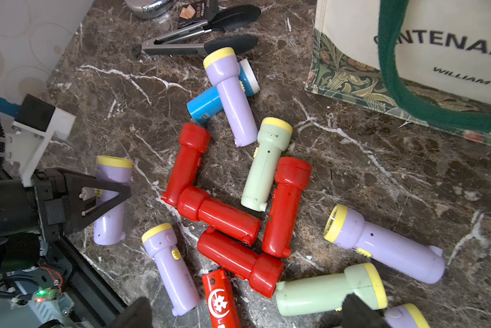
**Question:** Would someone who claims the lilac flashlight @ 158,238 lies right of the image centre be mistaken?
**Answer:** Yes.

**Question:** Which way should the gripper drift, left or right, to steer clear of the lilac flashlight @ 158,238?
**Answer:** Right.

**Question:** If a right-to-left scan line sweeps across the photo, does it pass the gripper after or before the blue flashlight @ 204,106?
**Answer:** Before.

